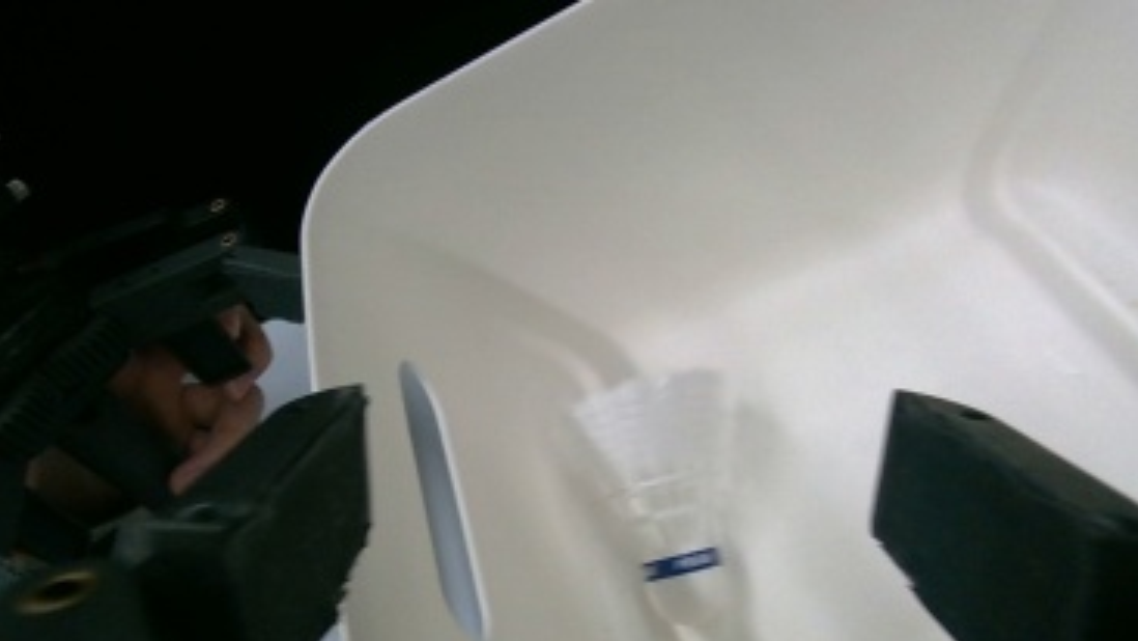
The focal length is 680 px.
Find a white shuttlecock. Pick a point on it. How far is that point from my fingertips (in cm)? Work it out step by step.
Where the fingertips would meet: at (608, 412), depth ≈ 11.2 cm
White shuttlecock: at (654, 424), depth ≈ 27.3 cm
Forward = object depth − fingertip depth = 27.3 − 11.2 = 16.1 cm
Right of the fingertips ≈ 3.1 cm
Down from the fingertips ≈ 1.4 cm
Total distance = √(forward² + right² + down²) = √(16.1² + 3.1² + 1.4²) = 16.5 cm
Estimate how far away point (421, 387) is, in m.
0.196
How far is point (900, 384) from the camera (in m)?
0.253
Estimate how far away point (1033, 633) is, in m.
0.069
